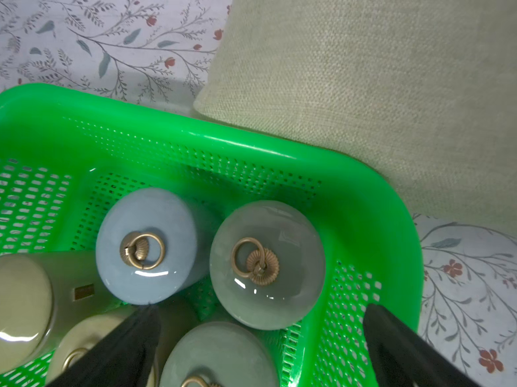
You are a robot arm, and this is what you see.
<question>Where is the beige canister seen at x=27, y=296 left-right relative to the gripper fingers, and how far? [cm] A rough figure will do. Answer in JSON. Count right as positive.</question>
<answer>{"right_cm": -18}</answer>
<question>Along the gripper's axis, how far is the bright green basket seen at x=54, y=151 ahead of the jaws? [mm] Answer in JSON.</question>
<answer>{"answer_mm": 174}</answer>
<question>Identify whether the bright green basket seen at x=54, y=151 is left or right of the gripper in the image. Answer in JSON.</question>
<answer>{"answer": "left"}</answer>
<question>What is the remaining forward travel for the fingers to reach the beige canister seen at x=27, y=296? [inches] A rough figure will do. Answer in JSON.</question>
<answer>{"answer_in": 2}</answer>
